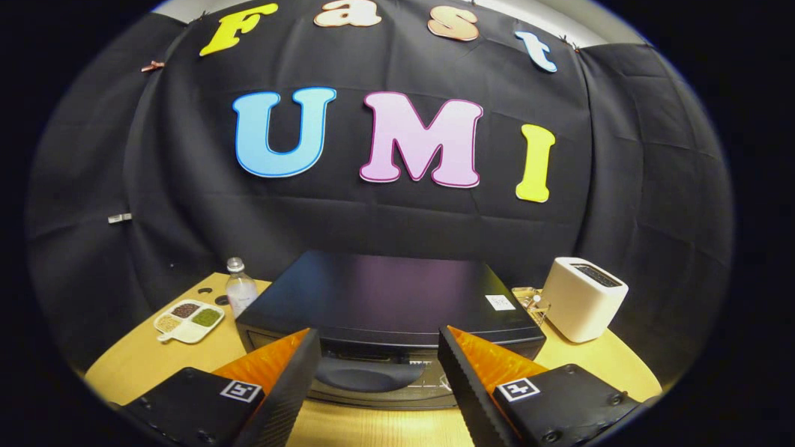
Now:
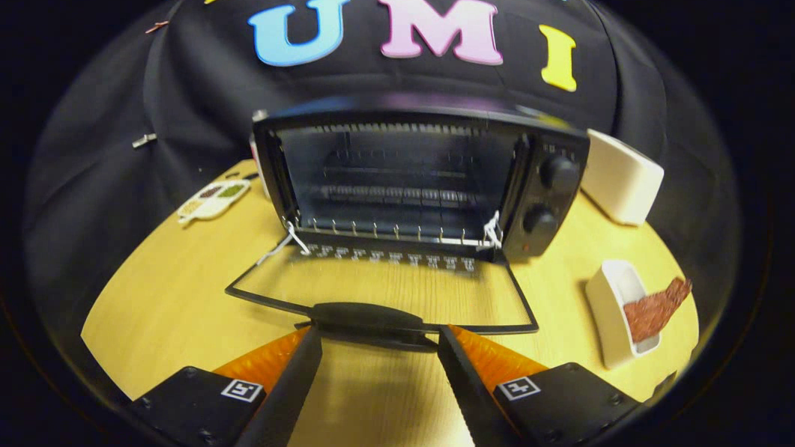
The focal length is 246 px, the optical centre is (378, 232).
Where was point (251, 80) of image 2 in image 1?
[228, 186]
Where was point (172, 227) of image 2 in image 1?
[151, 336]
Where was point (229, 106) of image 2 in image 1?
[204, 212]
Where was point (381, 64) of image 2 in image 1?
[357, 189]
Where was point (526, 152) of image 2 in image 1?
hidden
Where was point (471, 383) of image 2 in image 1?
on the gripper
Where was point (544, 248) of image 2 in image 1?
hidden
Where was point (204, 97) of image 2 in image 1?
[182, 192]
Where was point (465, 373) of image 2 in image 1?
on the gripper
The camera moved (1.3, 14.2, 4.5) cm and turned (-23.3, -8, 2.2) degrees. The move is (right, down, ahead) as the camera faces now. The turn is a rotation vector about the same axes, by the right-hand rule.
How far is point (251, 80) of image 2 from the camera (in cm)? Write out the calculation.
In image 1: (228, 186)
Lens distortion: too large to triangulate
Depth ≈ 52.7 cm
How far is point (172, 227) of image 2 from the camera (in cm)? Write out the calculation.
In image 1: (151, 336)
Lens distortion: too large to triangulate
Depth ≈ 40.5 cm
